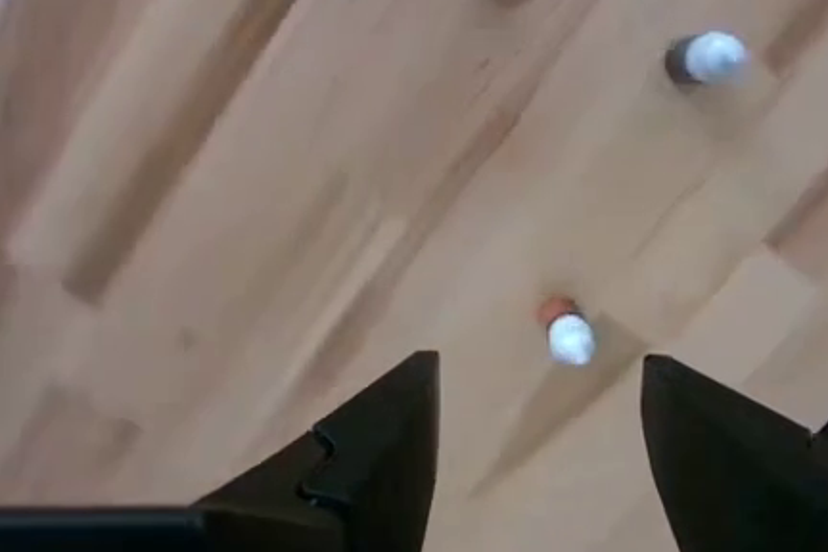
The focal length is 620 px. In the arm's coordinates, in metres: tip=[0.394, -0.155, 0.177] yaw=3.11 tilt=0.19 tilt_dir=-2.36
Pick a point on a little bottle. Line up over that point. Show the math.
Little bottle: pixel (570, 334)
Spot straight below the gripper: (470, 240)
Gap right in the image: about 0.036 m
Gap up in the image: about -0.032 m
Image right, in the arm's axes = (cos(yaw), sin(yaw)) = (cos(3.11), sin(3.11)) = (-1.000, 0.032)
Image up, in the arm's axes = (-sin(yaw), cos(yaw)) = (-0.032, -1.000)
Move = gap right * image right + gap up * image up = 0.036 * (-1.000, 0.032) + (-0.032) * (-0.032, -1.000) = (-0.035, 0.033) m
Target = tip + move = (0.394, -0.155) + (-0.035, 0.033) = (0.359, -0.122) m
Length of the move = sqrt((-0.035)^2 + 0.033^2) = 0.048 m
Lined up to begin with (within 0.02 m)? 0.048 >= 0.02, so no
